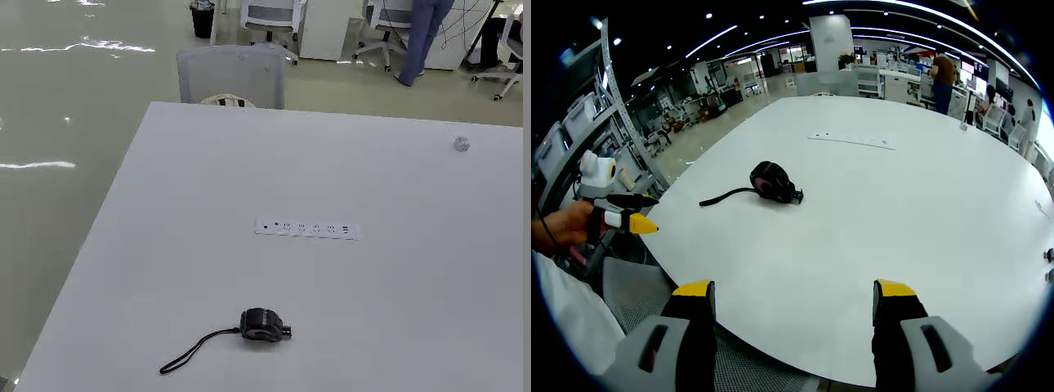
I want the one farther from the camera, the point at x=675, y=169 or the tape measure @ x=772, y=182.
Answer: The point at x=675, y=169.
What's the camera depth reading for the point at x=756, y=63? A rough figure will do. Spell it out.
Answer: Four hundred fifty-nine centimetres.
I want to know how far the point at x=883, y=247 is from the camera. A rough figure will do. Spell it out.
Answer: Twenty-seven centimetres.
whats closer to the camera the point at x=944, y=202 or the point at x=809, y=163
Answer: The point at x=944, y=202.
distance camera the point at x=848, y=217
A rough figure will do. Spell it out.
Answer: Thirty-three centimetres.
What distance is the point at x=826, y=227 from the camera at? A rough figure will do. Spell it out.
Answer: Thirty-two centimetres.
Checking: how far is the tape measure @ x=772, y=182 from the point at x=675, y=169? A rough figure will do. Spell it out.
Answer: Two hundred eighty-six centimetres.
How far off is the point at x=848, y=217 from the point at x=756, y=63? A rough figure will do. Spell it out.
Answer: Six hundred seventy-five centimetres.
